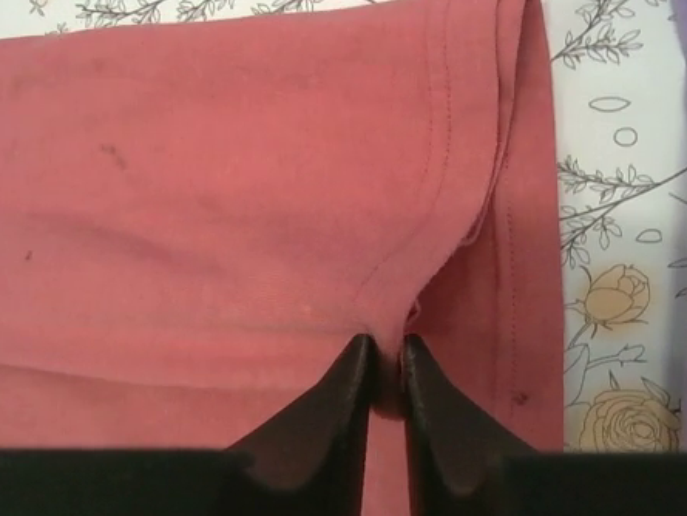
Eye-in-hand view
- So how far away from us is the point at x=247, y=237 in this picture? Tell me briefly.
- The point at x=247, y=237 appears at a camera distance of 20.5 cm.
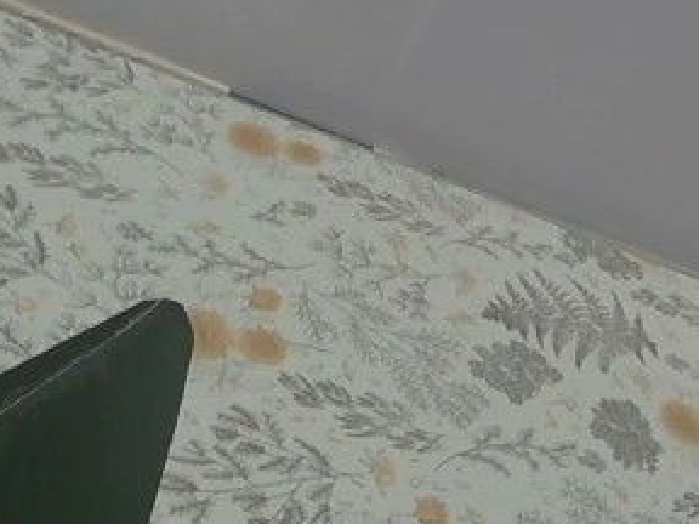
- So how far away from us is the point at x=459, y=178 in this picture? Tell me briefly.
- The point at x=459, y=178 appears at a camera distance of 82.9 cm.
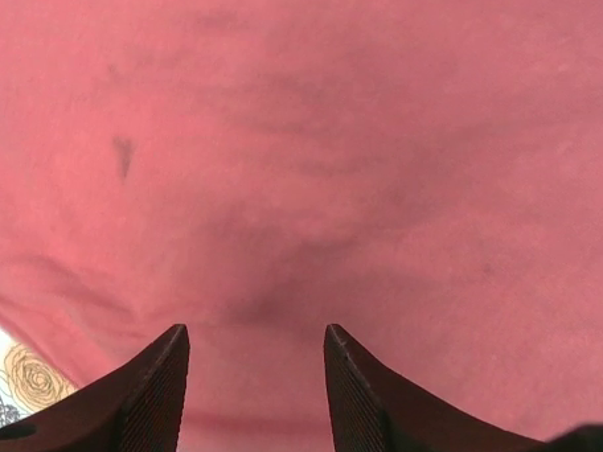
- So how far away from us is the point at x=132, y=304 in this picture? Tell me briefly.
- The point at x=132, y=304 appears at a camera distance of 19.8 cm.
